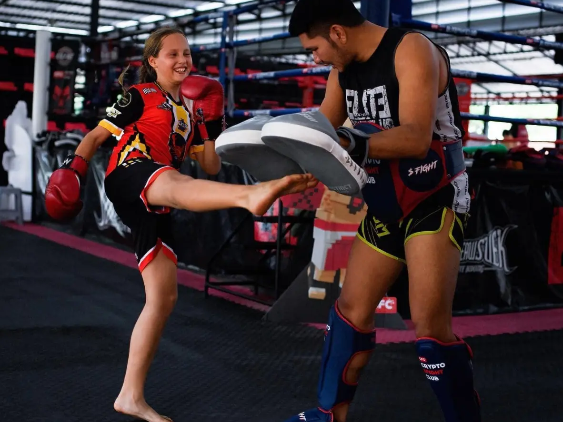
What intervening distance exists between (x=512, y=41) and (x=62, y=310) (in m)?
3.00

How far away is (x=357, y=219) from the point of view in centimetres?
370

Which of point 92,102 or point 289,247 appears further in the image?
point 92,102

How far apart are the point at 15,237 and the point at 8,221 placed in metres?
1.32

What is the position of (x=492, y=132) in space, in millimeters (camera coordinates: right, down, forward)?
(7349, -2724, 24110)

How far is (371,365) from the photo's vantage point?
9.76 feet

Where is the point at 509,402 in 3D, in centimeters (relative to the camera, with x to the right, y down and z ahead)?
(85, 71, 257)

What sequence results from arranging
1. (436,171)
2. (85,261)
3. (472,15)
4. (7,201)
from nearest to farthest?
(436,171)
(85,261)
(7,201)
(472,15)

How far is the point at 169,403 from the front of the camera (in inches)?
93.9

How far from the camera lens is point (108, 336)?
3.29 metres

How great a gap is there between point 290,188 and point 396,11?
2.39m

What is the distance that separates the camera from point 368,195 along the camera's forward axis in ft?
5.96

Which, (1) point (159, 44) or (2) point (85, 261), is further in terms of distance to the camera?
(2) point (85, 261)

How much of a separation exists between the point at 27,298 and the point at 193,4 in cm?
1818

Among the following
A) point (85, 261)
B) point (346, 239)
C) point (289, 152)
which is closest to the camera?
point (289, 152)

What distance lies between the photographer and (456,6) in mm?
17844

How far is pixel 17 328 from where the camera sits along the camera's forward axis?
3.35 meters

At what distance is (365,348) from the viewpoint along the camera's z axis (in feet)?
6.59

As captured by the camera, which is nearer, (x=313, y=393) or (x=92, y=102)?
(x=313, y=393)

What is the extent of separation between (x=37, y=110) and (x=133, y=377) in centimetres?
695

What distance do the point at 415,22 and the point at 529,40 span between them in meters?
0.94

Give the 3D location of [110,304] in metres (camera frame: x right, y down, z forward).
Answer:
(-1.00, 0.54, 4.02)

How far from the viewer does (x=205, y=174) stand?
499 cm
